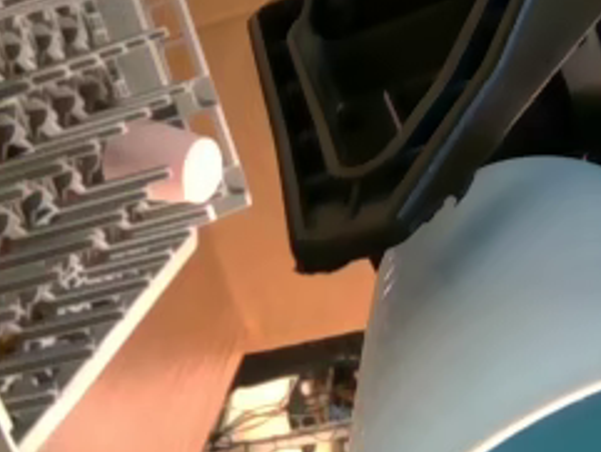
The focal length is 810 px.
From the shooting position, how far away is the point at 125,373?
0.720 m

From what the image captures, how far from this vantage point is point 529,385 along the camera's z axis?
6.9 cm

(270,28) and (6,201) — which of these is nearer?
(270,28)

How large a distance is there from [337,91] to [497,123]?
1.61 inches

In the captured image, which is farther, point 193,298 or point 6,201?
point 193,298

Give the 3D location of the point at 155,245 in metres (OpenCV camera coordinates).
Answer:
(-0.121, 0.017, 0.686)

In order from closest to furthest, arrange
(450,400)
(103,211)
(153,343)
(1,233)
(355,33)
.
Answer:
(450,400), (355,33), (1,233), (103,211), (153,343)

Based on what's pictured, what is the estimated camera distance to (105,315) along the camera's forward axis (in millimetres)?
579

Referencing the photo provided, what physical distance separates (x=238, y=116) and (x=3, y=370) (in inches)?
19.10

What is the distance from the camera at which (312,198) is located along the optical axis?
11.2cm

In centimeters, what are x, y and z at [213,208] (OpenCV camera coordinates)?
(-8.7, -1.7, 81.4)

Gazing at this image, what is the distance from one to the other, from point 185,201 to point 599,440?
596 mm

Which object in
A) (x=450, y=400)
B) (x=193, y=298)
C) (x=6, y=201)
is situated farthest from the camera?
(x=193, y=298)

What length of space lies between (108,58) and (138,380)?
0.303 metres

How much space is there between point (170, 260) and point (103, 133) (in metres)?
0.119

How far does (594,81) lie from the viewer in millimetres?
163

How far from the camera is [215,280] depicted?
97.9 centimetres

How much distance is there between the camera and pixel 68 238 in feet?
1.955

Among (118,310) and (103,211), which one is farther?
(103,211)

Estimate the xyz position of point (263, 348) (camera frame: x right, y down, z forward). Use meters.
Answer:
(-0.049, 0.160, 1.059)

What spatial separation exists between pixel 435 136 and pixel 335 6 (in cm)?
4.8

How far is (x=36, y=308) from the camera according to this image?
578 millimetres

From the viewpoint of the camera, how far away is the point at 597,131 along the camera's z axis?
0.546ft
